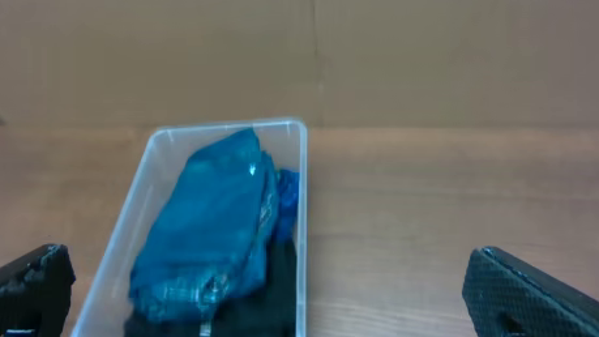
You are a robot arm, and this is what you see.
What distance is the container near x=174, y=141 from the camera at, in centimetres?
Approximately 77.3 centimetres.
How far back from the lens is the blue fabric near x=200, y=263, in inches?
Around 20.9 inches.
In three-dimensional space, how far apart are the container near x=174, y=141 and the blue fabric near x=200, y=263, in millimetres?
About 291 millimetres, straight-line.
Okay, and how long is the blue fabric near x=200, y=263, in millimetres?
That's around 291 millimetres.
